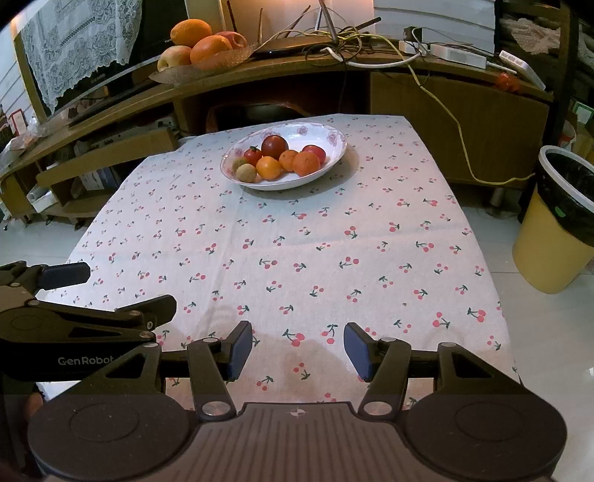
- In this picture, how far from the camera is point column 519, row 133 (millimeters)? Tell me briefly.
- The depth is 418 millimeters.
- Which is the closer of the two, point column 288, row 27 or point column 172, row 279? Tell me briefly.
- Pretty sure it's point column 172, row 279.
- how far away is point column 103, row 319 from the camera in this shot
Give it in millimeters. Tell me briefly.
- It's roughly 112 millimeters from the lens.
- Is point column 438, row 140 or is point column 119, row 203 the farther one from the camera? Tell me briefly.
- Probably point column 438, row 140.
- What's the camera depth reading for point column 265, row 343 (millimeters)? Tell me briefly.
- I'd estimate 220 millimeters.
